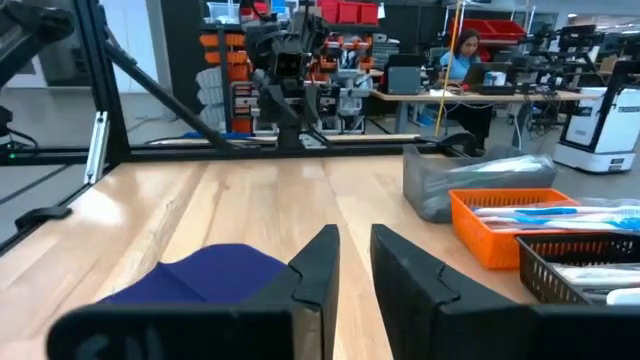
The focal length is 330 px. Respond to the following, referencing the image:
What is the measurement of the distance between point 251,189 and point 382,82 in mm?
1946

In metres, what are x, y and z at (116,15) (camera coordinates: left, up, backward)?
(2.700, 2.188, -4.215)

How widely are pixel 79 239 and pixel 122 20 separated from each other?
16.416 feet

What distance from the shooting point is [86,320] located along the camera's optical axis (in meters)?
0.035

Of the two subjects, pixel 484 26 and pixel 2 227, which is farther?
pixel 484 26

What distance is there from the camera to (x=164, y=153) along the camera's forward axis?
0.687m

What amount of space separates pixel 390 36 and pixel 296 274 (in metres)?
5.039

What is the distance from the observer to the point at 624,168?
3.093m

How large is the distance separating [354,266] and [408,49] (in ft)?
15.919

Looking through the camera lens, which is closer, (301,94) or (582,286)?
(582,286)

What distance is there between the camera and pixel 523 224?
0.371 m

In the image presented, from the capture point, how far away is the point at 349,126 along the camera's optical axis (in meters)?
2.359

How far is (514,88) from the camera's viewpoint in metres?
2.493

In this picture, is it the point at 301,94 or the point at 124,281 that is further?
the point at 301,94

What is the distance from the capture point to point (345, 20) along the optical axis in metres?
2.130

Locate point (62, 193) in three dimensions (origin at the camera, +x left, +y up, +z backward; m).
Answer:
(0.448, -0.020, -0.553)

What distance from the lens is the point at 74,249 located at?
390mm

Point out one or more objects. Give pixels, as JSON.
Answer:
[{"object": "desk", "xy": [450, 97]}]
